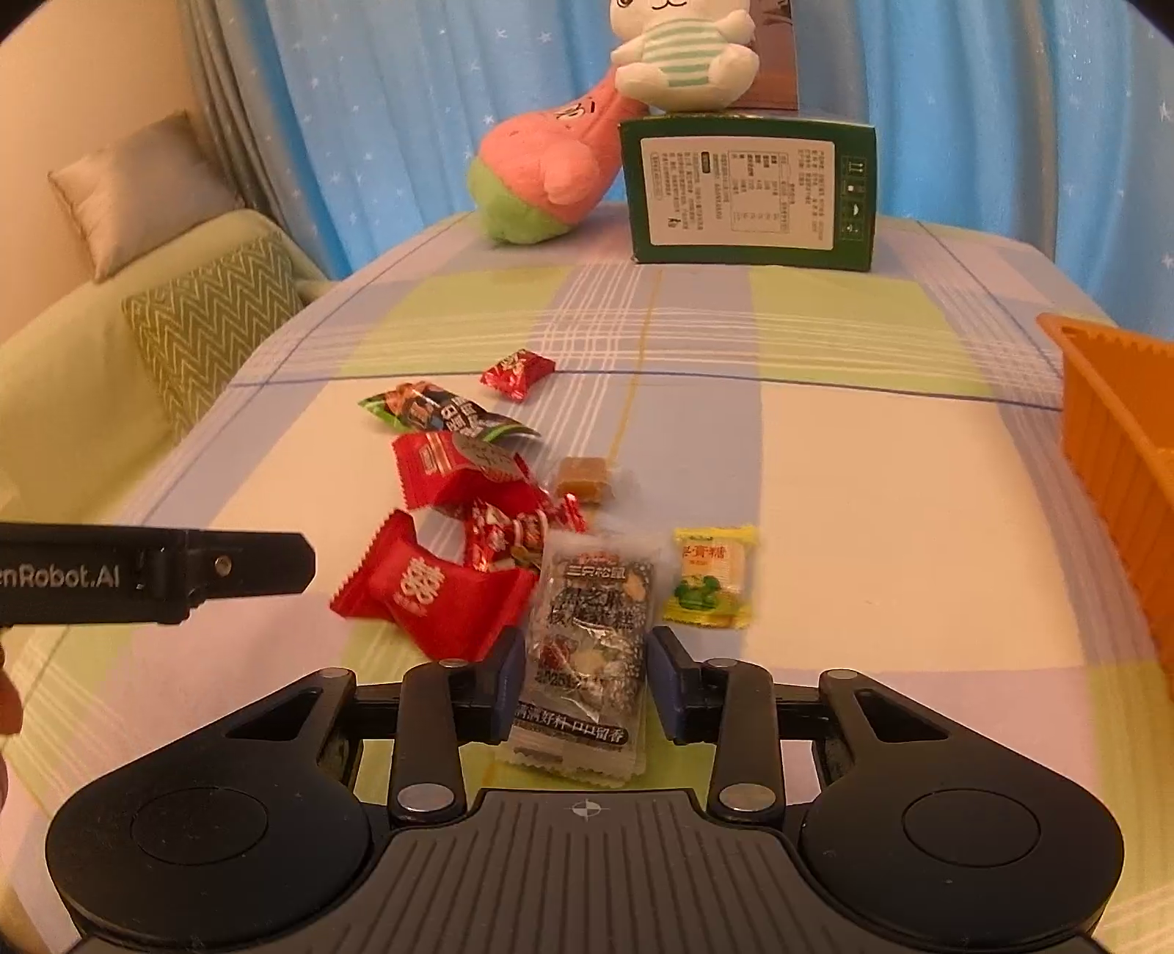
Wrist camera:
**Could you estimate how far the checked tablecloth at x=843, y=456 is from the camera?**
About 24.1 cm.

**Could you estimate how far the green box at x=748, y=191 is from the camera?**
About 36.8 cm.

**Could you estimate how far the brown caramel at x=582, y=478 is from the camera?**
About 23.6 cm.

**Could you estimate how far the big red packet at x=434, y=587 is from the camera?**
About 18.6 cm.

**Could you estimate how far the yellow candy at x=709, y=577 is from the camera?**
About 19.5 cm.

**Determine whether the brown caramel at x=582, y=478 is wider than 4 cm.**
Nope.

